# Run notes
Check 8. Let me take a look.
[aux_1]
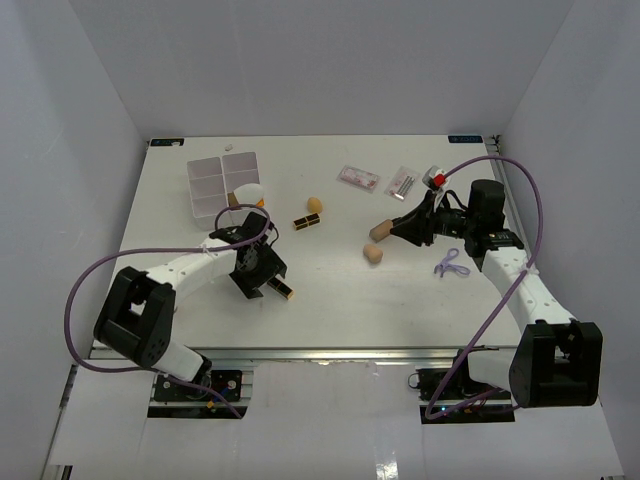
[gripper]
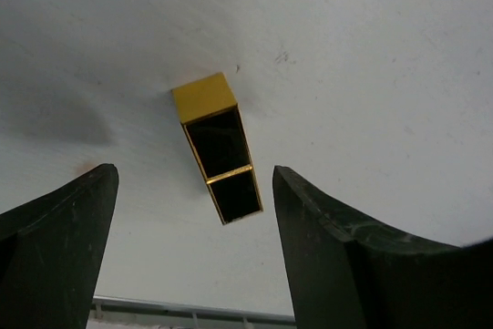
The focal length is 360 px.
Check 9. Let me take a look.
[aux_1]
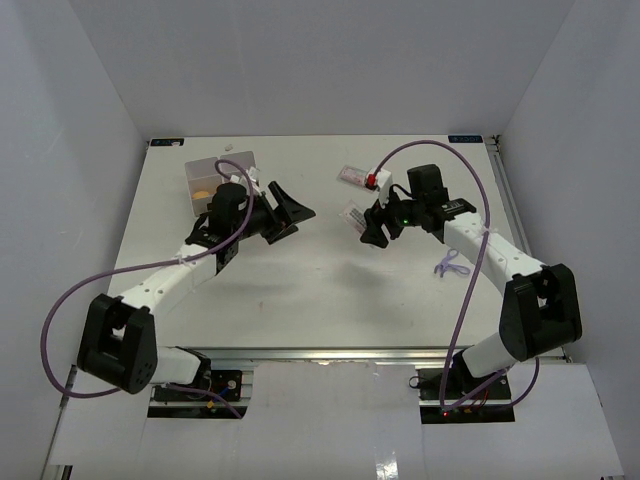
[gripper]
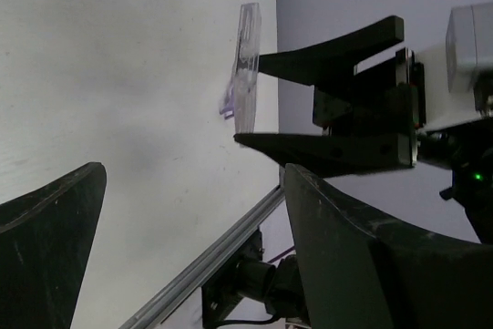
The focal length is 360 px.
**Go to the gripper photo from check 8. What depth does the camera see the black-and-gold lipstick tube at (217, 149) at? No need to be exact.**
15 cm

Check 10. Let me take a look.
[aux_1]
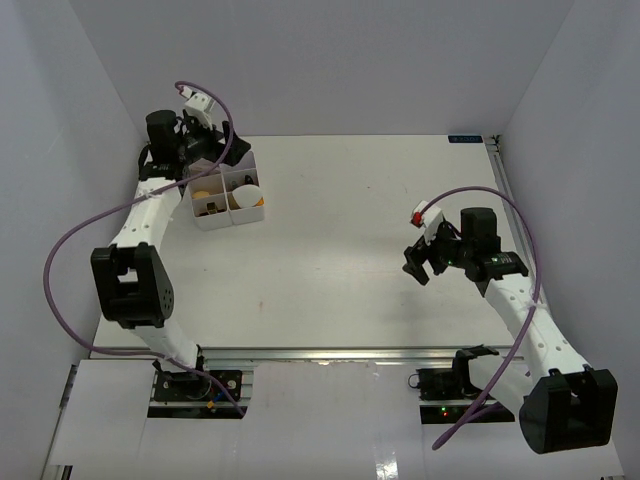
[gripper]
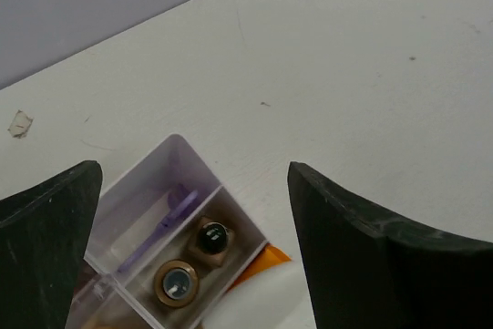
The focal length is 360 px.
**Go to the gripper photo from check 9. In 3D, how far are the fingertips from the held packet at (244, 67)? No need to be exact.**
13 cm

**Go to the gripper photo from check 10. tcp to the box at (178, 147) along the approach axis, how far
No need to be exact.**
7 cm

